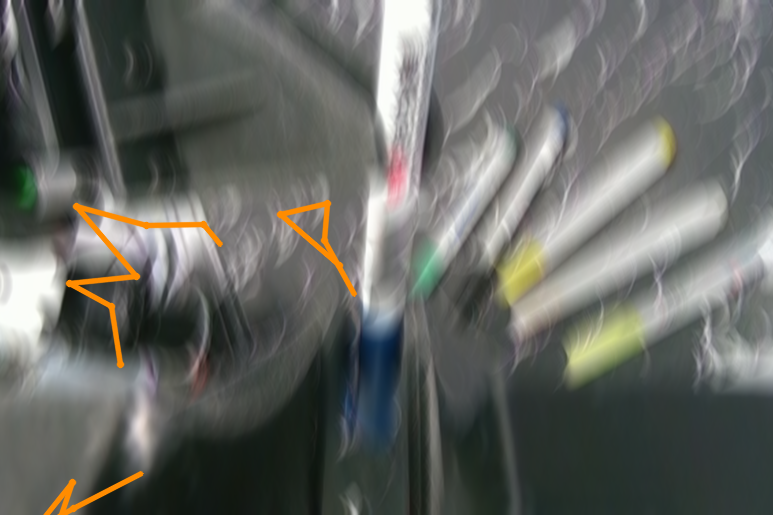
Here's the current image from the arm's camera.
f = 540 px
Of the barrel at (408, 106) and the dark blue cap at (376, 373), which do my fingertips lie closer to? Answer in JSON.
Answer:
{"estimate": "dark blue cap"}
